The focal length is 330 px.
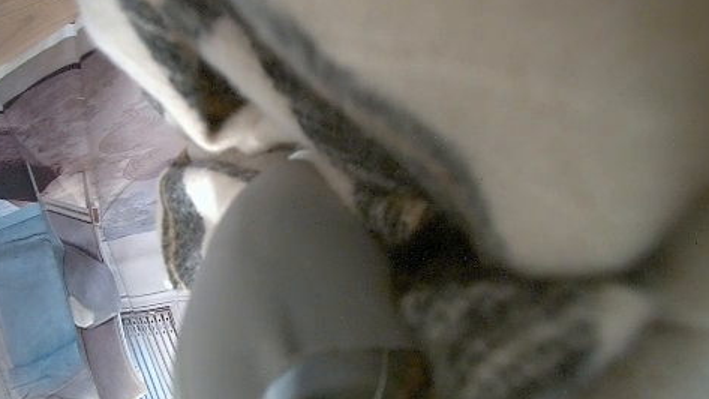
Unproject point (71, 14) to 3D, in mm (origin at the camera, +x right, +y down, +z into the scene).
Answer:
(-398, -236, 471)

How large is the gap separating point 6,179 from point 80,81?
283 mm

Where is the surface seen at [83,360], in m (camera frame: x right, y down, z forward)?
(-0.525, 0.287, 0.596)

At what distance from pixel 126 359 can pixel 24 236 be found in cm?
33.1

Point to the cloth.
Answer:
(502, 170)

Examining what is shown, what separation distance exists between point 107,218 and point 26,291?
14.00 inches

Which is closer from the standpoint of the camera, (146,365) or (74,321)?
(146,365)

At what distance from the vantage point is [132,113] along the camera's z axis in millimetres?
426

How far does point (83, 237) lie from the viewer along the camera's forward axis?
0.50 metres

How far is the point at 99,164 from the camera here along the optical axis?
0.46 metres

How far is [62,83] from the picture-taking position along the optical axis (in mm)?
492

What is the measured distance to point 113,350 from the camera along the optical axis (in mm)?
516

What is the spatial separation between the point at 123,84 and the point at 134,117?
0.04 m

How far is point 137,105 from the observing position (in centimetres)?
42.2

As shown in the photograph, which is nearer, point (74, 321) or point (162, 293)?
point (162, 293)

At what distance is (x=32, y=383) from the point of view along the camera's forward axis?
636mm

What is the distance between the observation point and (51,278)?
59.7cm

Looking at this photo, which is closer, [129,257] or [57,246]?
[129,257]
